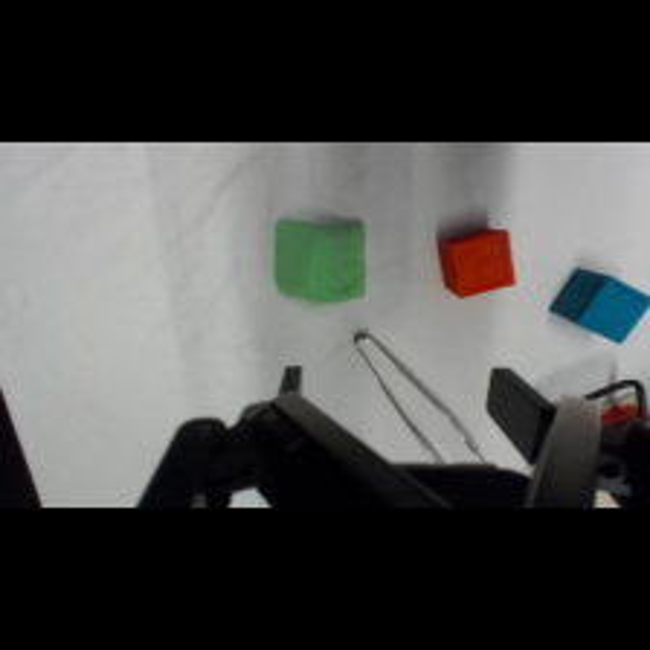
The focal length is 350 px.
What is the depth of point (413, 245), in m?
0.40
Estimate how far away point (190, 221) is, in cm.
38.8
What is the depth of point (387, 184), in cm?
37.8
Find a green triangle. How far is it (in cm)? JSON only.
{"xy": [320, 259], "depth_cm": 35.6}
